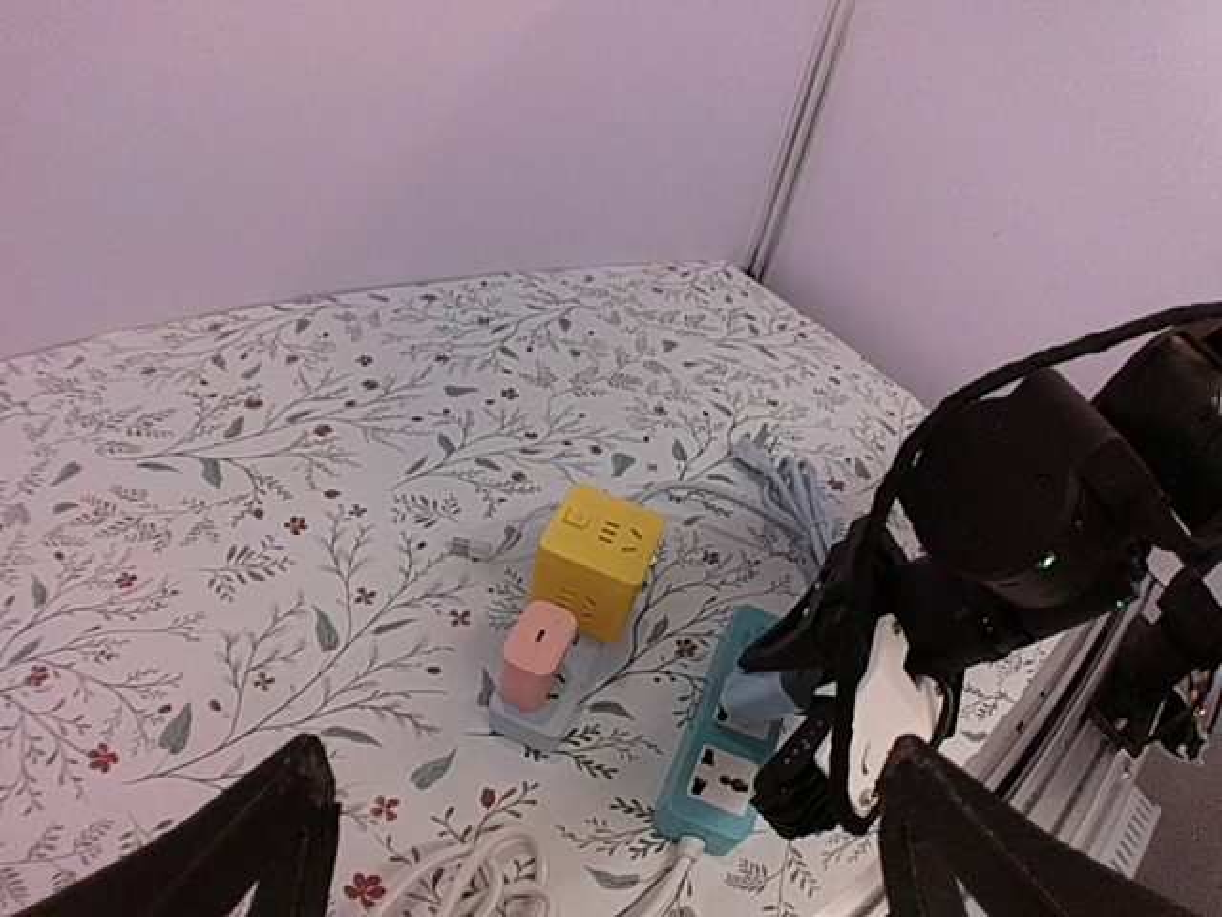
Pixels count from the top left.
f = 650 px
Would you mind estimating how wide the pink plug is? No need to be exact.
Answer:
about 3 cm
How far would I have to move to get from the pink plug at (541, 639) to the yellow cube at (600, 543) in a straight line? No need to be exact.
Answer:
about 6 cm
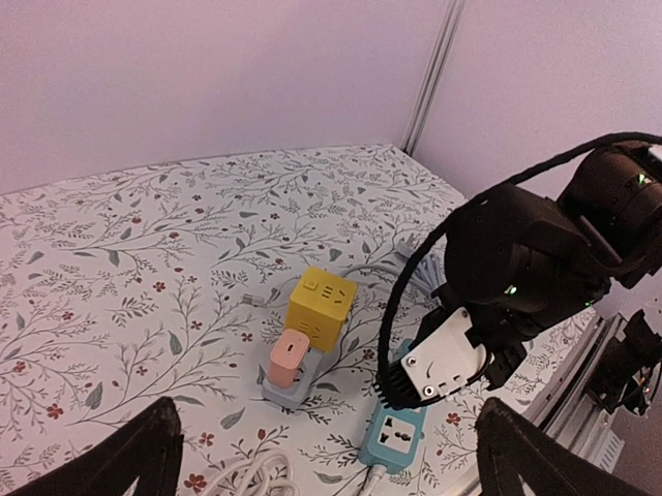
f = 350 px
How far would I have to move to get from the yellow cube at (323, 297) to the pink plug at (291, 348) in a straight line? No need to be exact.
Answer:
about 6 cm
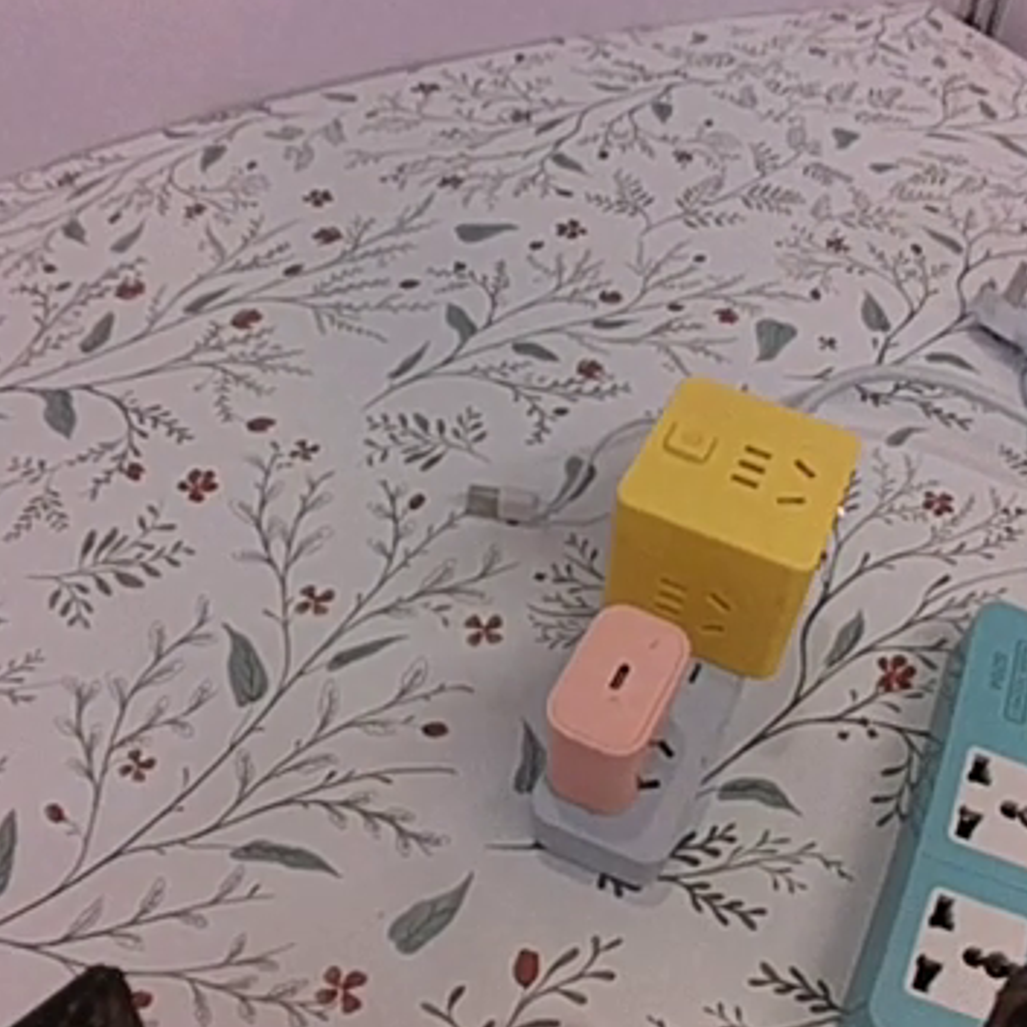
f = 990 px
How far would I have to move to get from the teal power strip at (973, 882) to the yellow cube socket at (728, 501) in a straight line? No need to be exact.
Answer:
about 13 cm
